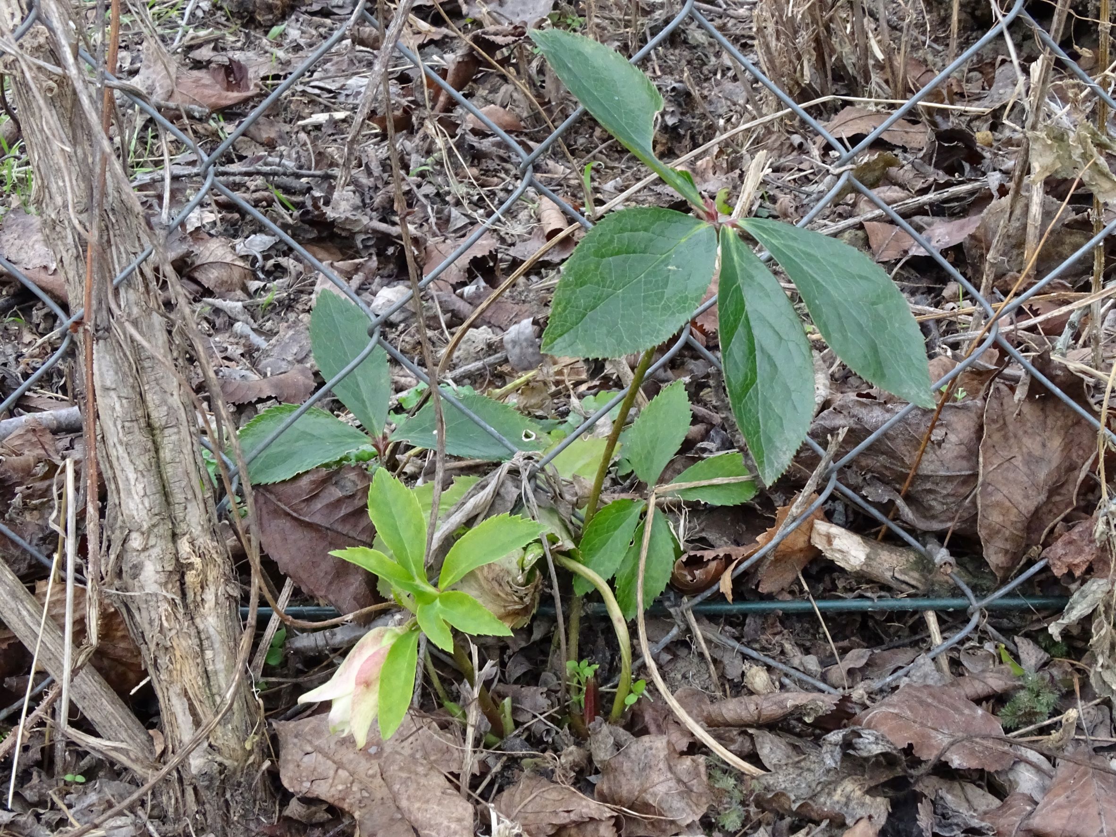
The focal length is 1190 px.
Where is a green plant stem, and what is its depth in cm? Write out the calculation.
Location: (617, 433)
Edge pixels: (581, 529), (653, 346)
Span in the image = sqrt((653 - 581)^2 + (529 - 346)^2) = 197 px
True span ≈ 5.2 cm
Depth = focal length * true span / span in the image = 1190 * 5.2 / 197 = 31.4 cm
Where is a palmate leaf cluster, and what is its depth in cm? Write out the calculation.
Location: (752, 300)
Edge pixels: (531, 36), (930, 404)
Span in the image = sqrt((930 - 531)^2 + (404 - 36)^2) = 543 px
True span ≈ 12.5 cm
Depth = focal length * true span / span in the image = 1190 * 12.5 / 543 = 27.4 cm
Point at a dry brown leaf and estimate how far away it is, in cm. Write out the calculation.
Location: (1028, 469)
Edge pixels: (1001, 576), (1046, 391)
Span in the image = sqrt((1046 - 1001)^2 + (576 - 391)^2) = 190 px
True span ≈ 5.9 cm
Depth = focal length * true span / span in the image = 1190 * 5.9 / 190 = 37.0 cm
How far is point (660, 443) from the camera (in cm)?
34.8
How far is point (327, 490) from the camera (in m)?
0.36
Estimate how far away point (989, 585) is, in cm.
37.5
